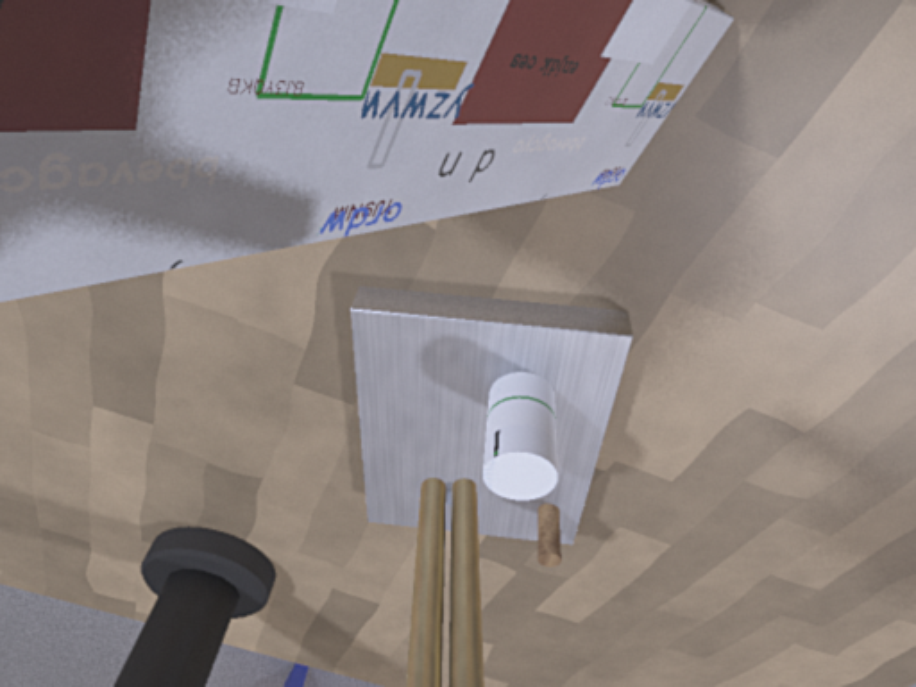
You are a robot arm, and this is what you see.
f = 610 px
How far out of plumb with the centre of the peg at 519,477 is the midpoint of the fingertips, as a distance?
~4.7 inches
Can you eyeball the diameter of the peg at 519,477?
~1.2 inches
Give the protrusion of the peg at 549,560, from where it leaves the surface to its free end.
~1.2 inches
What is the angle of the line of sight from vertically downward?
~40 deg
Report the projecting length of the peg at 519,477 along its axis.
~1.9 inches
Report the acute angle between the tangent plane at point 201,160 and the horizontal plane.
~53 deg
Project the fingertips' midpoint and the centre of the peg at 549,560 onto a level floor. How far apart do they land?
~8.2 inches
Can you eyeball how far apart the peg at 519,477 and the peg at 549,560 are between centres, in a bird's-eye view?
~3.4 inches
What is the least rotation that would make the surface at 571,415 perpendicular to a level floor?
~90 deg
